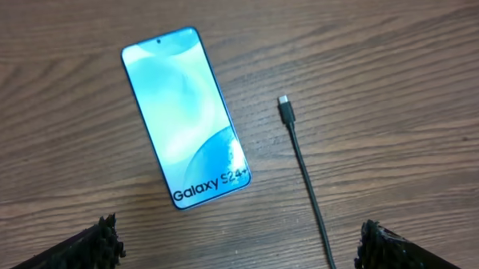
1. Estimate how far the phone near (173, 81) sits to the left or right of the gripper tips. Reply in plain English.
To be in line with the phone, the fingertips should slide 61 mm to the left.
2. Distance the end effector must still advance to draw even with the phone? Reply in plain English.
The remaining forward travel before the fingers are even with the phone is 168 mm.
3. Which direction along the image's vertical axis must the gripper shift to point at the phone? Reply in plain English.
In this camera frame, the fingers aim at the phone once they move up.
